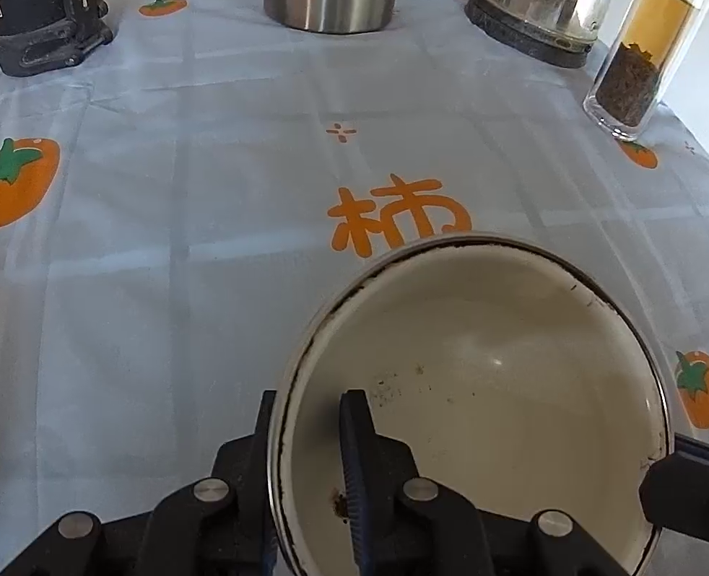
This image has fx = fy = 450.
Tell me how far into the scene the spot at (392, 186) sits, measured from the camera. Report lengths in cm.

Looks like 25.9 cm.

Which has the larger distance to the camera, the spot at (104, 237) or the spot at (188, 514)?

The spot at (104, 237) is further away.

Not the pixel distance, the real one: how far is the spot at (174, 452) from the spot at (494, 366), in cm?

Best guess: 12.9 cm.

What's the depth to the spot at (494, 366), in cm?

Looks like 13.9 cm.

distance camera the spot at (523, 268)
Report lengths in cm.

I'd say 11.4 cm.

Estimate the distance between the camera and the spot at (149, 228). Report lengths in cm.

I'd say 22.0 cm.

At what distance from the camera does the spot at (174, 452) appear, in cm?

That's 16.4 cm.

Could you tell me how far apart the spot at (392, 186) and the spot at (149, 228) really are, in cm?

Around 14.2 cm, point to point.

